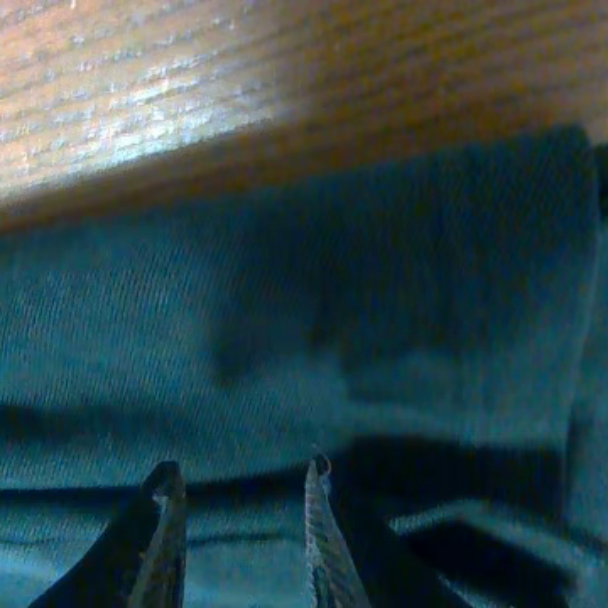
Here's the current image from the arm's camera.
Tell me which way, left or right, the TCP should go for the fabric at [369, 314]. Right.
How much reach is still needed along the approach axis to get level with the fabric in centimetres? About 1.6 centimetres.
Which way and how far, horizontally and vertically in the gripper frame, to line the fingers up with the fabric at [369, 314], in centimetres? Right: 2.3 centimetres, then up: 2.9 centimetres.
